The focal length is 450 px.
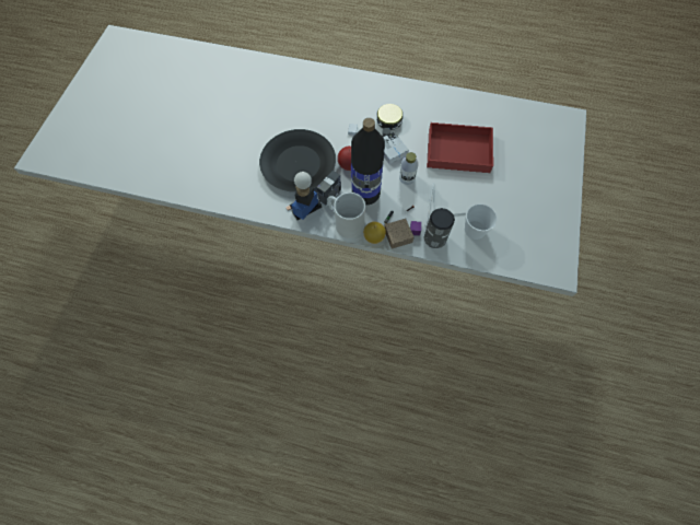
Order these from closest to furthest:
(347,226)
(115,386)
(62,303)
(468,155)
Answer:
(347,226) < (468,155) < (115,386) < (62,303)

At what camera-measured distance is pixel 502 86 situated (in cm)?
254.7

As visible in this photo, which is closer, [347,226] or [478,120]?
[347,226]

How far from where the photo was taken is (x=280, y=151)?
4.716 ft

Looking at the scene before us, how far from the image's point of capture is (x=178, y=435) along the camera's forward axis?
1.820 meters

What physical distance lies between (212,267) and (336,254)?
579mm

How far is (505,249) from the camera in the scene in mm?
1297

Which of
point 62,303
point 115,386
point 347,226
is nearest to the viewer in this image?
point 347,226

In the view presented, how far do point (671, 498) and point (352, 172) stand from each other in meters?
1.718

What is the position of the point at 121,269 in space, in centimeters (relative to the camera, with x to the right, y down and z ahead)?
(-106.3, 3.3, 211.7)

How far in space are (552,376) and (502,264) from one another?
34.83 inches

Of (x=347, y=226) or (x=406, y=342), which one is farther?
(x=406, y=342)

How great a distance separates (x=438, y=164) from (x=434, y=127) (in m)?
0.145

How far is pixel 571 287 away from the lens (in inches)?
49.17

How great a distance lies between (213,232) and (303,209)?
105.1 cm

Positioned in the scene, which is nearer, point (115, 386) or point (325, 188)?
point (325, 188)

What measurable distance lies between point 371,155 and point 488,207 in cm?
37.3

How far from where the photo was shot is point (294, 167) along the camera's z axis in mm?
1414

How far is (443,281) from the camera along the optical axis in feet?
6.812

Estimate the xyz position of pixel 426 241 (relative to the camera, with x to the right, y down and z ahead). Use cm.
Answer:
(21.7, -6.1, 129.4)

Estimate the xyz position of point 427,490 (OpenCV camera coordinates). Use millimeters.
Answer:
(294, 869, 1731)

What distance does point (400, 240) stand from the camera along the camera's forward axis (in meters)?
1.274

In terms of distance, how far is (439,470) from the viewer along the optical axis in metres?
1.758
